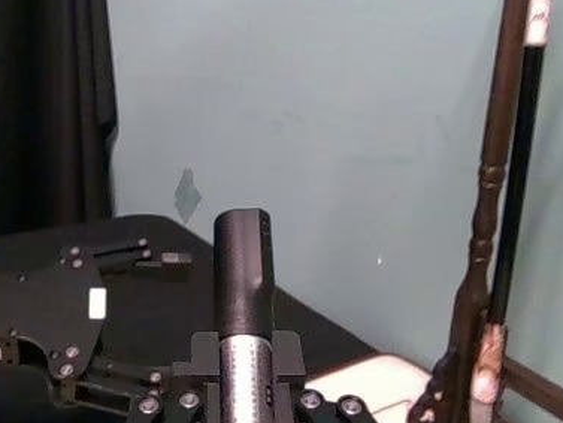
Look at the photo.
- Work out how far the marker at (x=245, y=299) is from the camera's viewpoint. Measure in metres. Reply in plain English.
- In camera coordinates, the marker at (x=245, y=299) has a depth of 0.166 metres.
- distance camera the spot at (x=515, y=298)
Measure in metres. Reply in plain English.
- The range from the camera to the spot at (x=515, y=298) is 0.434 metres.
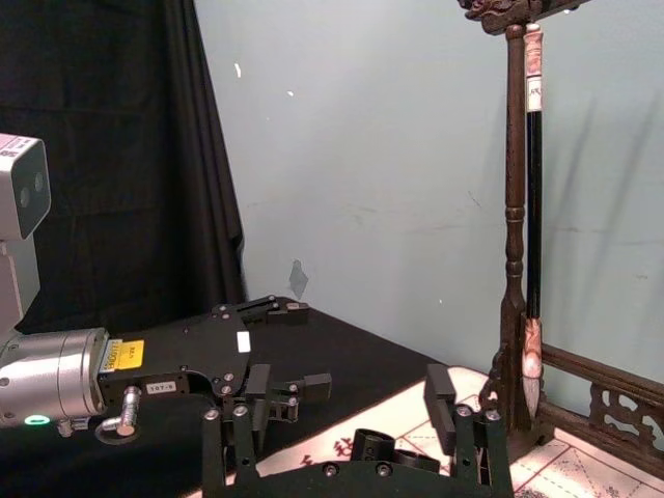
- Work out how far the spot at (x=167, y=63) is from the camera's viewpoint. Measure in metres. Reply in plain English.
- In camera coordinates, the spot at (x=167, y=63) has a depth of 0.857 metres.
- distance camera the spot at (x=424, y=360)
Measure in metres. Reply in plain English.
- The range from the camera to the spot at (x=424, y=360) is 0.507 metres.
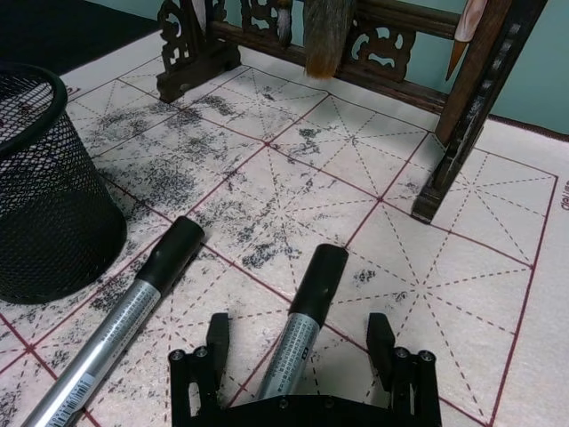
- Work out how far the spot at (x=78, y=81) is from the camera's viewpoint. Measure in metres. Reply in plain English.
- In camera coordinates, the spot at (x=78, y=81) has a depth of 0.357 metres.
- distance camera the spot at (x=538, y=188)
Measure in metres. Reply in plain English.
- The range from the camera to the spot at (x=538, y=188) is 0.252 metres.
